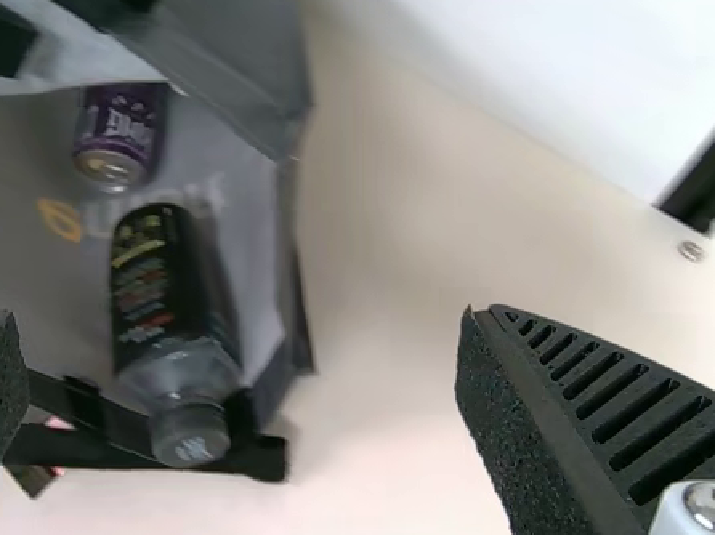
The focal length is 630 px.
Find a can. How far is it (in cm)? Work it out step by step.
Position in the image: (119, 132)
Opposite edges: (74, 138), (164, 138)
Apparent span = 164 − 74 = 90 px
True span ≈ 6.4 cm
Distance from the camera = focal length × true span ÷ apparent span = 630 × 6.4 ÷ 90 = 44.8 cm
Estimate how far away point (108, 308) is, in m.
0.40
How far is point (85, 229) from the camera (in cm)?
43.6
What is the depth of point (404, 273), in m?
0.45
